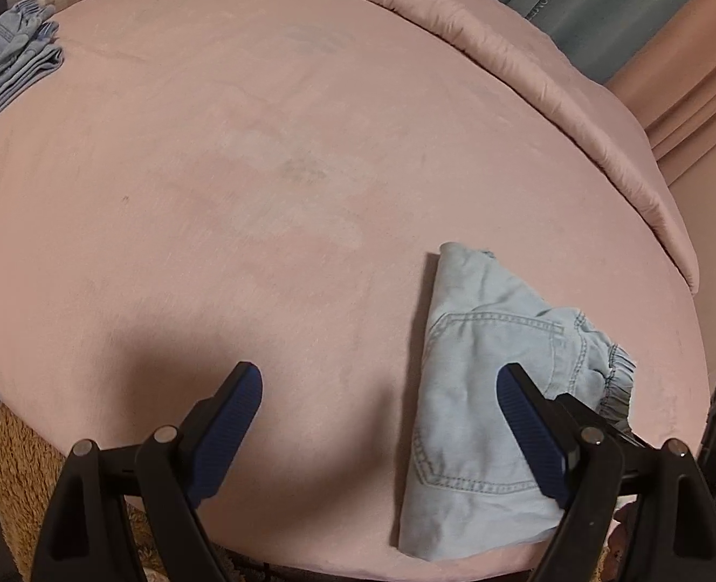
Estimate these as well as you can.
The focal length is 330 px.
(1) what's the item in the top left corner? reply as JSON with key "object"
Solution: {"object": "folded blue denim clothing"}
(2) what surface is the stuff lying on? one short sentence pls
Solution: It's lying on a bed with a pink cover.
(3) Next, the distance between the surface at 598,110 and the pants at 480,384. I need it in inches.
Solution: 38.3 inches
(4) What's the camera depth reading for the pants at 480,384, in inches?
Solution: 6.6 inches
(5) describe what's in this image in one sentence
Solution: A wrist-camera view of two dark gripper jaws over a pink bed, with a folded light-blue denim garment near the right jaw and more folded denim in the top left corner.
